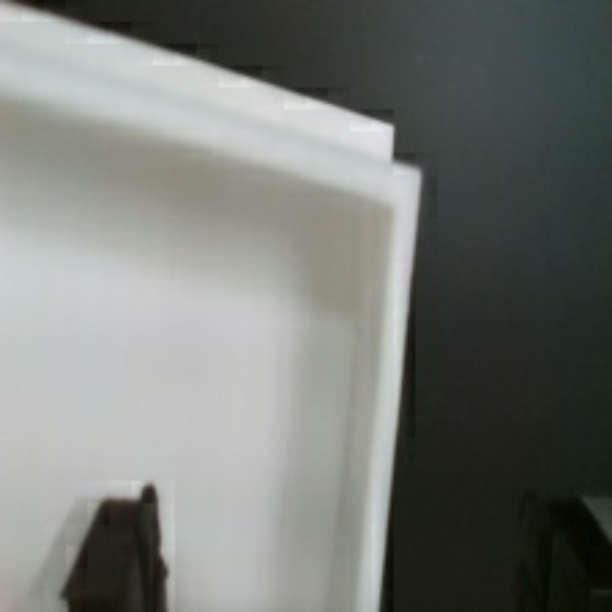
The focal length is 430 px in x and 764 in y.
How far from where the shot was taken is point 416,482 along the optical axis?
0.206 m

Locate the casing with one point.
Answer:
[192,329]

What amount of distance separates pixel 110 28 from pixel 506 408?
0.670 ft

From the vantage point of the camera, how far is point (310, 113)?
0.541 feet

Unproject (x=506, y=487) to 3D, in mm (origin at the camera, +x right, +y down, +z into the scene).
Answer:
(96, 51, 211)

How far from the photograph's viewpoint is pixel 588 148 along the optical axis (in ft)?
0.682

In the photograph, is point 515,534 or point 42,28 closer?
point 42,28

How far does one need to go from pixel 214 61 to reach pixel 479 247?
0.130 metres

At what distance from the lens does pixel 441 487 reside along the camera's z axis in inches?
8.18

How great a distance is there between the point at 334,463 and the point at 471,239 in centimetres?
12.6

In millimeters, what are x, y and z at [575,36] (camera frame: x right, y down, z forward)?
(125, -70, 205)

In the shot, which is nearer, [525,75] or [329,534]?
[329,534]

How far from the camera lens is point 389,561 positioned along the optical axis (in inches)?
8.14

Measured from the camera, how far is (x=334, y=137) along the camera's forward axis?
0.545 ft

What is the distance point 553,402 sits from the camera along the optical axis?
21.2cm

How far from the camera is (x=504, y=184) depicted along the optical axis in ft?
0.670

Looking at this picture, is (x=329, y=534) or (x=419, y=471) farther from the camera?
(x=419, y=471)
